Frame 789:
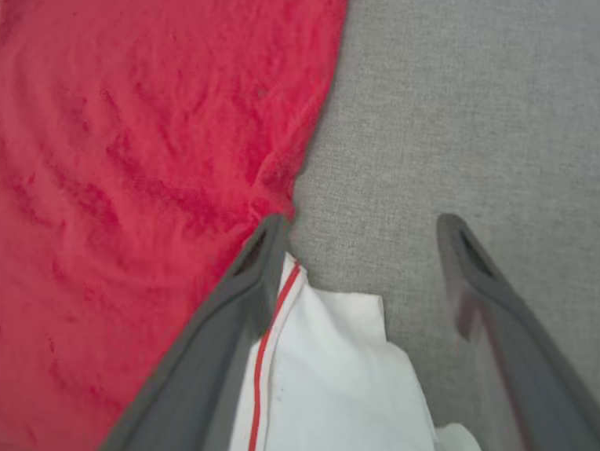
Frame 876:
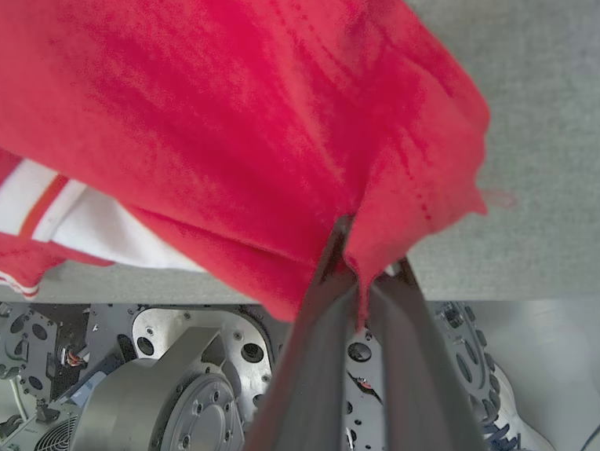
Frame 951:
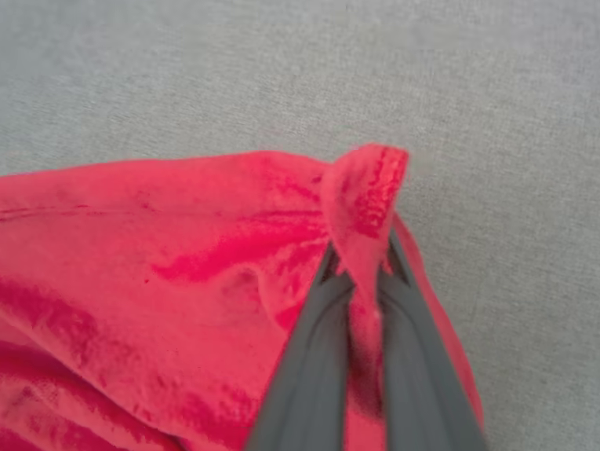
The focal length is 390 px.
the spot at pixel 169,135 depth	277 millimetres
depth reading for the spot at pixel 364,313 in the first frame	196 millimetres
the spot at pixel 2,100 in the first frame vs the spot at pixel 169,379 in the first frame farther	the spot at pixel 2,100 in the first frame
